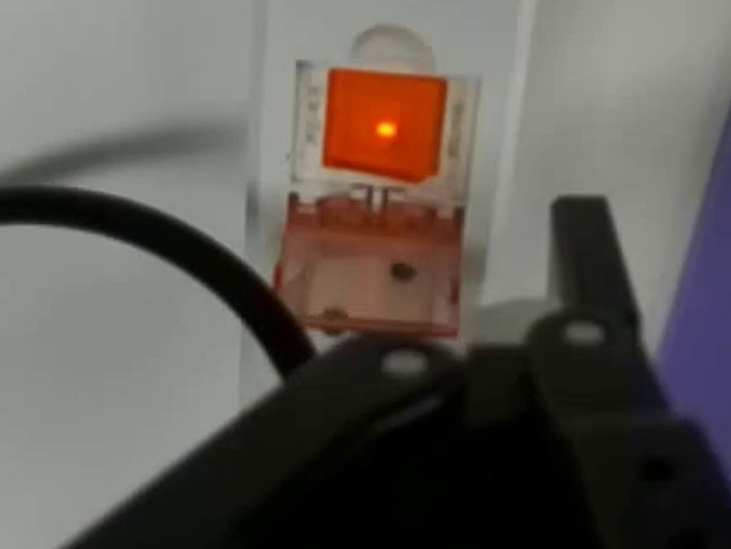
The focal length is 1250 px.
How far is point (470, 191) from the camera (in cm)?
23.3
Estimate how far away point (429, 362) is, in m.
0.120
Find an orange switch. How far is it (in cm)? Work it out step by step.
Location: (379, 109)
Endpoints: (325, 120), (442, 131)
Span in the image = sqrt((442 - 325)**2 + (131 - 120)**2) = 118 px
True span ~ 2.1 cm
Depth = focal length * true span / span in the image = 1250 * 2.1 / 118 = 22.2 cm
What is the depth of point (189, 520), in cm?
9.7
